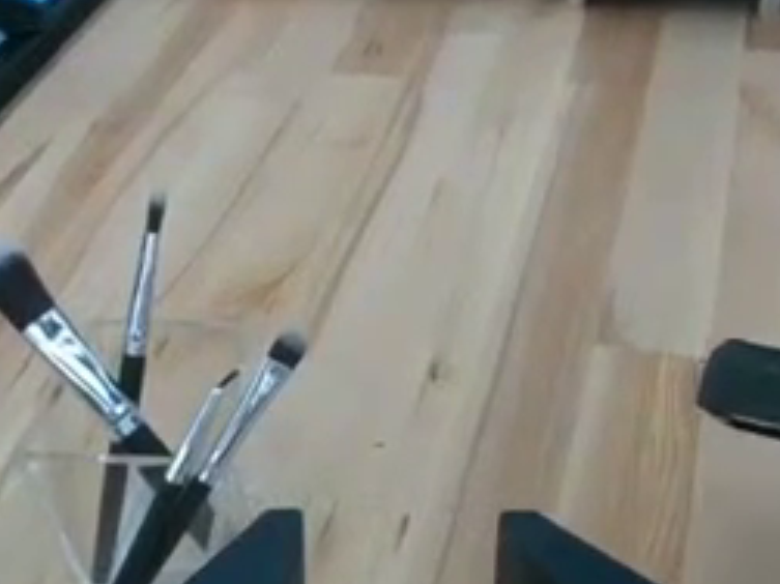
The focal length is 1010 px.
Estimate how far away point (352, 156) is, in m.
0.528
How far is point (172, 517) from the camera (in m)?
0.291
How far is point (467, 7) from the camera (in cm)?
62.0
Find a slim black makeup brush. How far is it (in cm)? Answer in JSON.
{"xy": [178, 501], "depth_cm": 29.0}
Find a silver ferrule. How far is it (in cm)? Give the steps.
Position in the image: (54, 340)
Edge pixels: (38, 320), (139, 425)
Size in pixels = sqrt((139 - 38)^2 + (425 - 320)^2) = 146 px
Real size ≈ 4.6 cm
Distance = focal length * real size / size in pixels = 1010 * 4.6 / 146 = 31.8 cm
